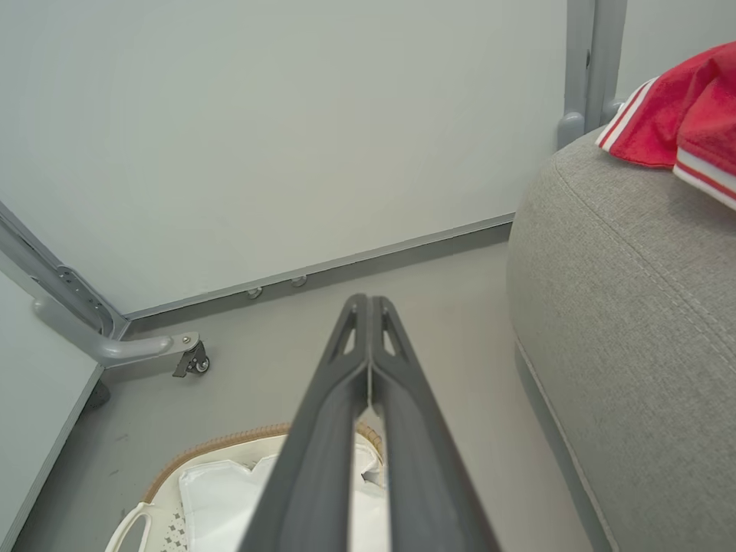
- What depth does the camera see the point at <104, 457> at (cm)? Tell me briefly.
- 65.3 centimeters.
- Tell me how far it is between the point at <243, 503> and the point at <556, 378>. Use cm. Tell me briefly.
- Straight line: 38.7 centimeters.
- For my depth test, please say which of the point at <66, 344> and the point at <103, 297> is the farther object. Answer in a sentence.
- The point at <103, 297> is deeper.
